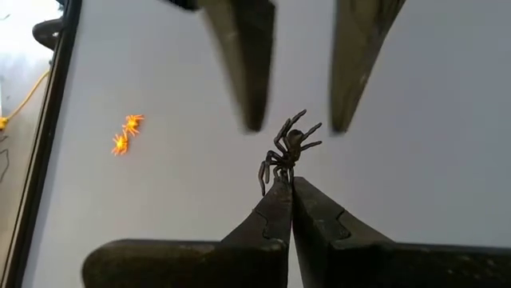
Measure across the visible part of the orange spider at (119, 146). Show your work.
Physical size ≈ 2.6 cm
Opposite edges: (119, 154), (121, 135)
Apparent size = √((121 - 119)² + (154 - 135)²) = 19 px
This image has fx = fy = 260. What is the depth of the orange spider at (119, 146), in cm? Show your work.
Depth = focal length × physical size / apparent size = 260 × 2.6 / 19 = 35.6 cm
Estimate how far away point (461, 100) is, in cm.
19.3
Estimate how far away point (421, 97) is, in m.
0.205
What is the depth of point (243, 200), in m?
0.248
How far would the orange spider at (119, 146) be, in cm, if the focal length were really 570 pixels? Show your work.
Depth = focal length × physical size / apparent size = 570 × 2.6 / 19 = 78.0 cm
